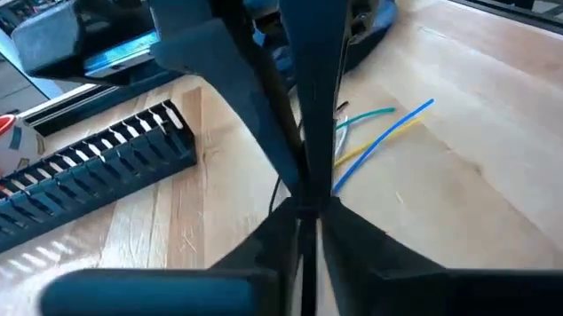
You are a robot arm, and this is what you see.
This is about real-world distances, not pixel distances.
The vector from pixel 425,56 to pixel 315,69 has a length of 9.1 in.
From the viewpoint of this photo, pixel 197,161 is 10.8 in away.
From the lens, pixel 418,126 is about 8.3 in away.
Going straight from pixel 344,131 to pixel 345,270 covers 6.6 in.
